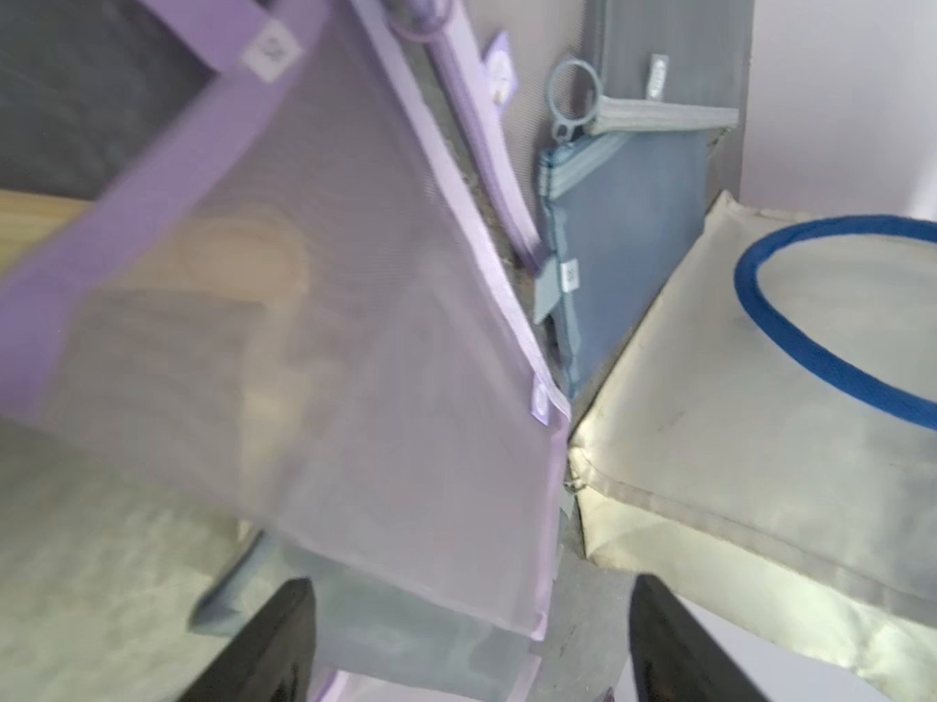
* **the bag seen at 903,548 forward distance from tips along the gripper's pointing direction (m):** 0.090
* **the bag seen at 903,548 lateral side vs the fingertips:** right
